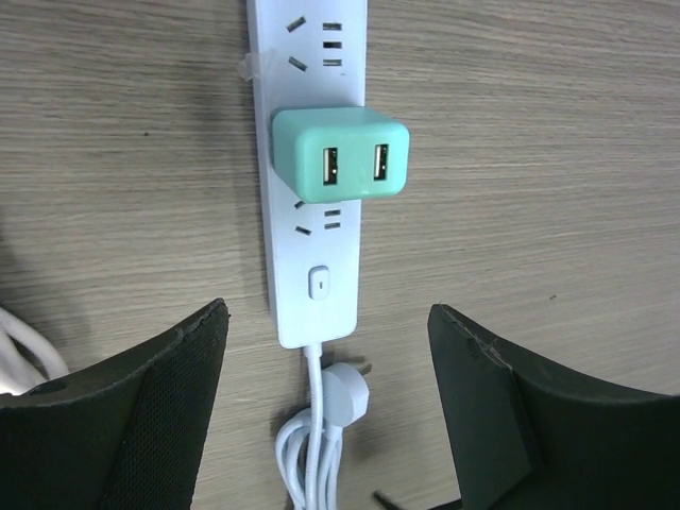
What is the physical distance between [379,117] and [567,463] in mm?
115

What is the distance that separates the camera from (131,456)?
77 millimetres

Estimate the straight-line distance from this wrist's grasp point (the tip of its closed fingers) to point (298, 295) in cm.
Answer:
6.0

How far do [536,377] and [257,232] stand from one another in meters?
0.161

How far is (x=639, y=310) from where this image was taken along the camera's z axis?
1.241 feet

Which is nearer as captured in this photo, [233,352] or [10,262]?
[10,262]

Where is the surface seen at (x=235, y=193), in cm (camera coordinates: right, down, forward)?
(-5.1, -3.1, 20.2)

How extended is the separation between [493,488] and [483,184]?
19.5cm

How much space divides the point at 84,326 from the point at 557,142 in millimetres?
288

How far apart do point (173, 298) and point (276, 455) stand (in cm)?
13.0

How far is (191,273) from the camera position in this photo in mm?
211

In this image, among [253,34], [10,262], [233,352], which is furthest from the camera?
[233,352]

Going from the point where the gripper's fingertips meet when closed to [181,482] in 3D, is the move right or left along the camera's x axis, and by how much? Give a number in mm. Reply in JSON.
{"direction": "left", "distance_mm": 36}

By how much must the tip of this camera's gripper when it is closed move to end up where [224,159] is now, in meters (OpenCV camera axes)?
(-0.050, -0.063, 0.044)

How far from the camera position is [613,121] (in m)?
0.269

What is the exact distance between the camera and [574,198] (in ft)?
0.938

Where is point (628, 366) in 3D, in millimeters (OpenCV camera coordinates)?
(290, 110, 416)

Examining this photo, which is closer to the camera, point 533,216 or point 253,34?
point 253,34

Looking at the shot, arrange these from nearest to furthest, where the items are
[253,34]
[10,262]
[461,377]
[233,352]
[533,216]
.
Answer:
1. [461,377]
2. [253,34]
3. [10,262]
4. [233,352]
5. [533,216]

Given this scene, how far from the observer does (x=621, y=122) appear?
27.1 cm

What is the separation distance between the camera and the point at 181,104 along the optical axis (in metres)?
0.177

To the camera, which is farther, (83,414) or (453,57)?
(453,57)

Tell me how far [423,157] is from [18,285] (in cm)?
20.6

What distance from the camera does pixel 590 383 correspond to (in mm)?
77

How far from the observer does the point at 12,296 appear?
7.28 inches

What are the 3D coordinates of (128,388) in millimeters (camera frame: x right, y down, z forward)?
(-39, 24, 76)

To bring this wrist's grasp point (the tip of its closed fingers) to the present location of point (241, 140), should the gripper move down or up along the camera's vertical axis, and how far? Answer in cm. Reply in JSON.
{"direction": "up", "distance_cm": 7.2}
